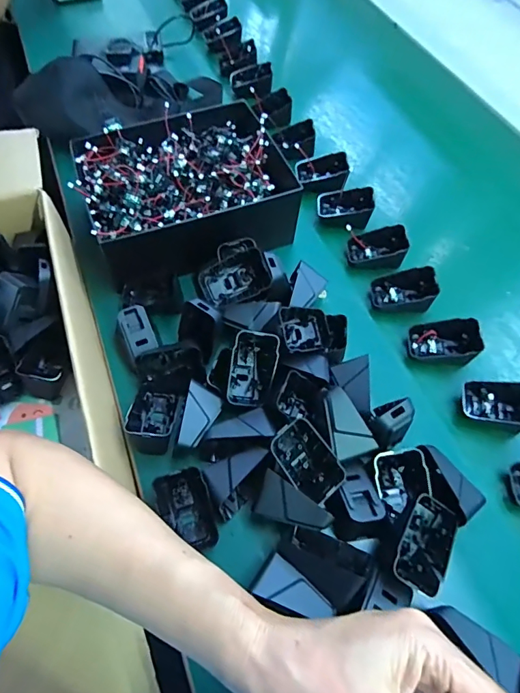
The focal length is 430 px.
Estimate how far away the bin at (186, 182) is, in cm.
52.8
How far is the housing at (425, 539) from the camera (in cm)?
35.1
